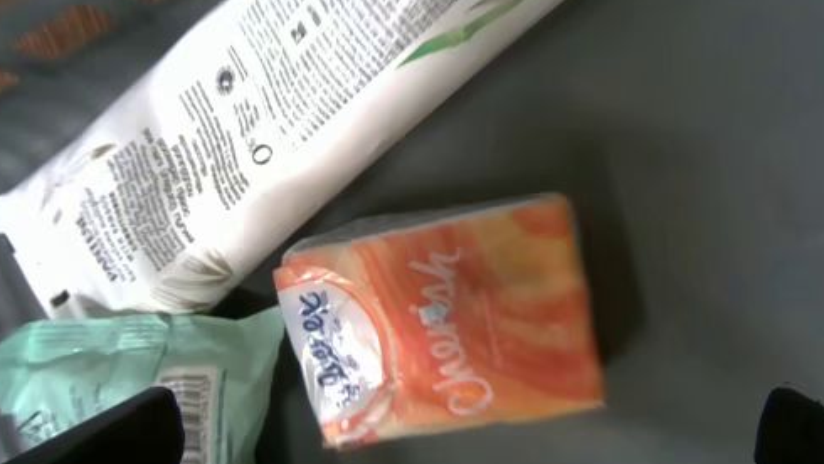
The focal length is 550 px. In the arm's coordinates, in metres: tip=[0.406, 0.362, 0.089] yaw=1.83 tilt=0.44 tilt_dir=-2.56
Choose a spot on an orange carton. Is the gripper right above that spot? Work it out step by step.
Orange carton: at (451, 320)
Going straight down, the gripper lands at: (480, 362)
Offset right in the picture ≈ -0.008 m
Offset up in the picture ≈ 0.010 m
Picture right, in the arm's axes = (cos(yaw), sin(yaw)) = (cos(1.83), sin(1.83)) = (-0.256, 0.967)
Picture up, in the arm's axes = (-sin(yaw), cos(yaw)) = (-0.967, -0.256)
Move = offset right * picture right + offset up * picture up = -0.008 * (-0.256, 0.967) + 0.010 * (-0.967, -0.256) = (-0.008, -0.010) m
New position = tip + move = (0.406, 0.362) + (-0.008, -0.010) = (0.398, 0.352) m
Distance to move = sqrt((-0.008)^2 + (-0.010)^2) = 0.013 m
Lined up (within 0.02 m)? 0.013 < 0.02, so yes
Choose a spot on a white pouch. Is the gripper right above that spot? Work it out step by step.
White pouch: at (273, 93)
Going straight down, the gripper lands at: (480, 362)
Offset right in the picture ≈ -0.051 m
Offset up in the picture ≈ 0.065 m
Picture right, in the arm's axes = (cos(yaw), sin(yaw)) = (cos(1.83), sin(1.83)) = (-0.256, 0.967)
Picture up, in the arm's axes = (-sin(yaw), cos(yaw)) = (-0.967, -0.256)
Move = offset right * picture right + offset up * picture up = -0.051 * (-0.256, 0.967) + 0.065 * (-0.967, -0.256) = (-0.050, -0.066) m
New position = tip + move = (0.406, 0.362) + (-0.050, -0.066) = (0.356, 0.296) m
Distance to move = sqrt((-0.050)^2 + (-0.066)^2) = 0.083 m
Lined up (within 0.02 m)? 0.083 >= 0.02, so no
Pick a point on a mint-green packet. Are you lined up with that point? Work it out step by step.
Mint-green packet: at (116, 367)
Going straight down, the gripper lands at: (480, 362)
Offset right in the picture ≈ -0.103 m
Offset up in the picture ≈ -0.008 m
Picture right, in the arm's axes = (cos(yaw), sin(yaw)) = (cos(1.83), sin(1.83)) = (-0.256, 0.967)
Picture up, in the arm's axes = (-sin(yaw), cos(yaw)) = (-0.967, -0.256)
Move = offset right * picture right + offset up * picture up = -0.103 * (-0.256, 0.967) + (-0.008) * (-0.967, -0.256) = (0.034, -0.098) m
New position = tip + move = (0.406, 0.362) + (0.034, -0.098) = (0.440, 0.264) m
Distance to move = sqrt(0.034^2 + (-0.098)^2) = 0.104 m
Lined up (within 0.02 m)? 0.104 >= 0.02, so no
